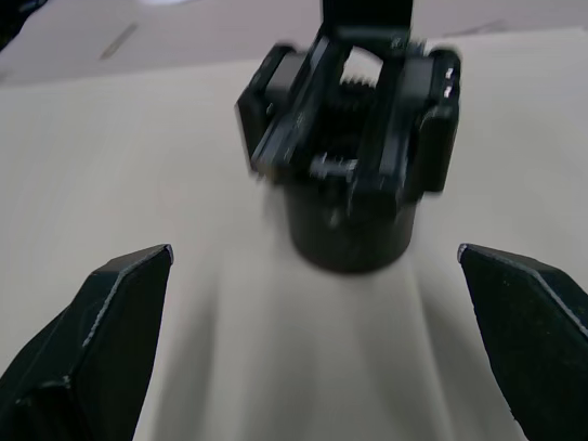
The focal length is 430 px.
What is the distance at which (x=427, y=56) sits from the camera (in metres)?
0.124

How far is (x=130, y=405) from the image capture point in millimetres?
71

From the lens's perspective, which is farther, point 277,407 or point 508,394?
point 277,407

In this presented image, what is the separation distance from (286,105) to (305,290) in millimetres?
63

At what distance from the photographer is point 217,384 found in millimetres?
128

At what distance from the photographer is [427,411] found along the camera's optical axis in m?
0.115

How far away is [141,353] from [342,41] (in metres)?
0.112

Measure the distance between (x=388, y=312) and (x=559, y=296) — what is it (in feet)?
0.235

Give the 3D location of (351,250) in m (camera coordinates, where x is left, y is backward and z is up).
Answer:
(-0.018, -0.141, -0.010)

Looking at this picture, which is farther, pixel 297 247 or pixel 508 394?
pixel 297 247

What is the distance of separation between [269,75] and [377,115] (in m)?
0.038

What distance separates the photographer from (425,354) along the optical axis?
4.96 inches

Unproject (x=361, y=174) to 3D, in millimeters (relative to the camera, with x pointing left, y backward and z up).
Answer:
(-16, -103, 11)

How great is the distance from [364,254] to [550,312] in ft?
0.249

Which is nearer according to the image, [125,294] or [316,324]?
[125,294]

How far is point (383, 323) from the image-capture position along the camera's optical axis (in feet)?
0.445

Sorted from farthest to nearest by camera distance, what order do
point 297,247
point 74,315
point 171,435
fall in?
point 297,247 > point 171,435 > point 74,315

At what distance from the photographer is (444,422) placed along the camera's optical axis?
0.112 m

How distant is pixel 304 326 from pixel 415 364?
36 mm

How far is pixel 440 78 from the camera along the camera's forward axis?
115 mm

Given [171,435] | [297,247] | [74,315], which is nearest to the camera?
[74,315]

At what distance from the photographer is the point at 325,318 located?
140mm

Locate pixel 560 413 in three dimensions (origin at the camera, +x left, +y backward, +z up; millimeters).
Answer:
(-42, -67, -31)
